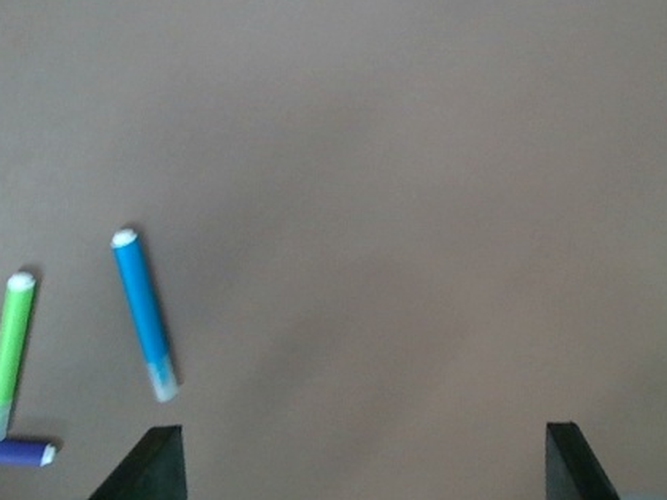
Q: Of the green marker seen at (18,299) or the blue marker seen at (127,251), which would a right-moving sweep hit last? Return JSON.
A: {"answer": "the blue marker"}
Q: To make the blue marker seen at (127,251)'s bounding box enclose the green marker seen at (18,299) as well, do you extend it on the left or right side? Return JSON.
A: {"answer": "left"}
